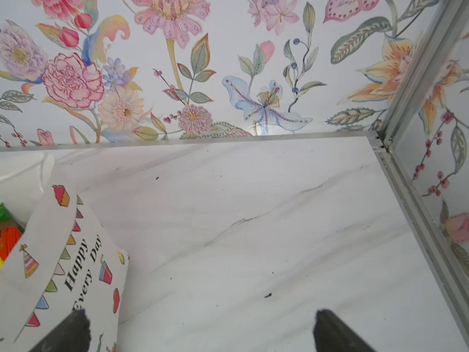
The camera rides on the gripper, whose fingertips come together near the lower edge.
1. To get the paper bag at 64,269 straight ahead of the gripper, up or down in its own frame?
down
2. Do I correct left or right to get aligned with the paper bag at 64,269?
left
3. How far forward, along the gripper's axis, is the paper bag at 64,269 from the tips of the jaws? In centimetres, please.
around 12.4 cm
